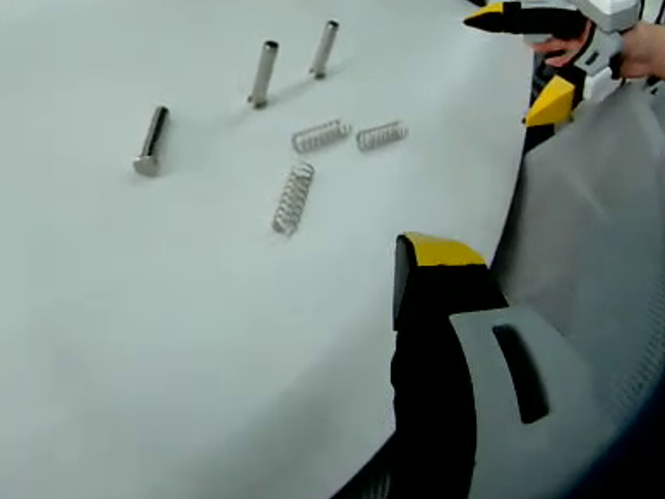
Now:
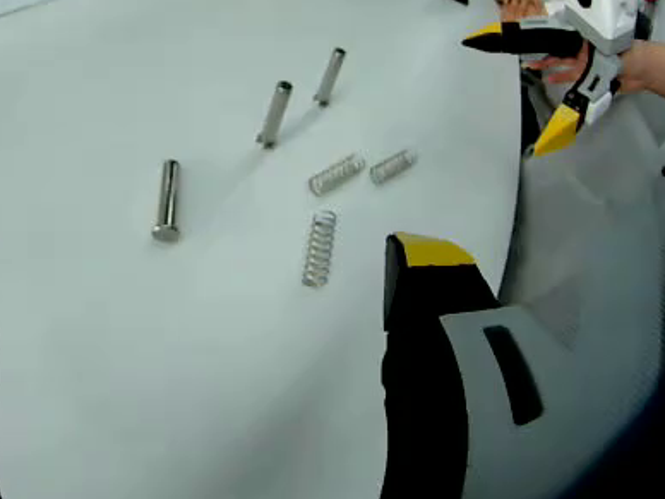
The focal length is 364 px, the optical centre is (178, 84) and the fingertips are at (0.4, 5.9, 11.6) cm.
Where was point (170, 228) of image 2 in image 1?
[150, 160]
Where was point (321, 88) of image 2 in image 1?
[316, 60]
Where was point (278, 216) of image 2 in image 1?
[257, 166]
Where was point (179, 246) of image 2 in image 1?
[157, 181]
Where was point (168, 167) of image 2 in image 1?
[159, 112]
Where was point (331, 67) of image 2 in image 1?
[325, 39]
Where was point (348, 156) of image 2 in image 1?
[335, 120]
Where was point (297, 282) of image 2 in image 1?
[268, 227]
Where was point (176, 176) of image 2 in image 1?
[165, 121]
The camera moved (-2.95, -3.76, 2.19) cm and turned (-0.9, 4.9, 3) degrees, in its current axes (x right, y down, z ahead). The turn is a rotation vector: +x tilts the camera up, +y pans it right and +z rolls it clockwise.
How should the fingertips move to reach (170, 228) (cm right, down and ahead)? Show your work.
Match in image 1: (150, 160)
Lens distortion: too large to triangulate
Depth by eye ~ 20.2 cm
Right of the camera ~ -0.5 cm
Down from the camera ~ 8.5 cm
Offset = (right, down, depth) - fingertips = (-0.5, 8.5, 20.2) - (0.4, 5.9, 11.6) = (-0.9, 2.6, 8.6) cm
Between the fingers? no
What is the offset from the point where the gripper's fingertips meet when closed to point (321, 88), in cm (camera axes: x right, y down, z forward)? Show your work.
Match in image 1: (316, 60)
Lens distortion: small
Without the rotation = (316, 60) rotated by (0.9, -4.9, -3) degrees = (280, 49)
Parallax in x = 280 - 321 = -41 px
Pixels from centre = 280 - 178 = 102 px
Depth = (focal length * move right - pixels from centre * move ahead) / parallax = (364 * (-2.95) - 102 * 2.19) / (-41) = (-1073.8 - 223.38) / (-41) = -1297.18 / (-41) = 31.6 cm
Right of the camera ~ 13.1 cm
Down from the camera ~ 0.4 cm
Offset = (right, down, depth) - fingertips = (13.1, 0.4, 31.6) - (0.4, 5.9, 11.6) = (12.7, -5.5, 20.0) cm
Between the fingers? no
